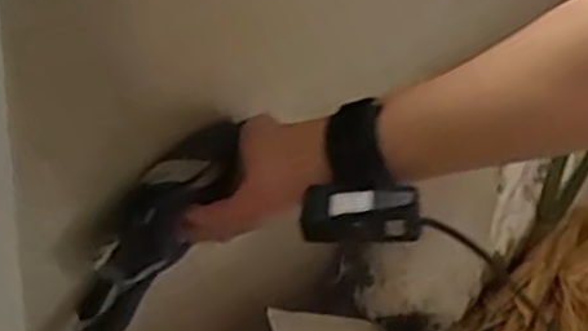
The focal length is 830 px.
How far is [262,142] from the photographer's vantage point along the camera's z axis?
1.830 feet

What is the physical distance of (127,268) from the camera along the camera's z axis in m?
0.636

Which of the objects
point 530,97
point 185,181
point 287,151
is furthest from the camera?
point 185,181

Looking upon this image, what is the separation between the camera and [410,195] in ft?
1.606

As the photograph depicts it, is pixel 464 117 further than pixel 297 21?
No

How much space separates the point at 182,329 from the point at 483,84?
0.460 m

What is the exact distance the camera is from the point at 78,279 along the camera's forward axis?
0.638 m

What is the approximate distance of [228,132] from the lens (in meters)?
0.616

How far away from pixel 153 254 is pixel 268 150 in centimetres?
14.5

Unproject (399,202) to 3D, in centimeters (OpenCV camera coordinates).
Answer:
(6.2, 2.2, 49.1)

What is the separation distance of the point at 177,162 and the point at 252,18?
0.247 metres

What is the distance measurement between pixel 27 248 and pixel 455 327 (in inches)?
18.03

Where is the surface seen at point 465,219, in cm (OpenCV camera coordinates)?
(16.7, 5.2, 80.9)

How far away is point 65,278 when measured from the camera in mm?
627

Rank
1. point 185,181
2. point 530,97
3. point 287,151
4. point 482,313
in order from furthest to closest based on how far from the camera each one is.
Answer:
point 482,313 → point 185,181 → point 287,151 → point 530,97

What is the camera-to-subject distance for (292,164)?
560 mm

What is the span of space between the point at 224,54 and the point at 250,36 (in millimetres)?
54

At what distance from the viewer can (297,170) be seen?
1.850 feet

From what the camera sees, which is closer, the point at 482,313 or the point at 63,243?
the point at 63,243

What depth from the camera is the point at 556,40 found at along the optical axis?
0.451 meters

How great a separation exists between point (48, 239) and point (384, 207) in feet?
0.868

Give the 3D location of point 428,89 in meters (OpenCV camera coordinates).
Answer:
(0.079, -0.044, 0.491)

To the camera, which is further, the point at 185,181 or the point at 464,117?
the point at 185,181
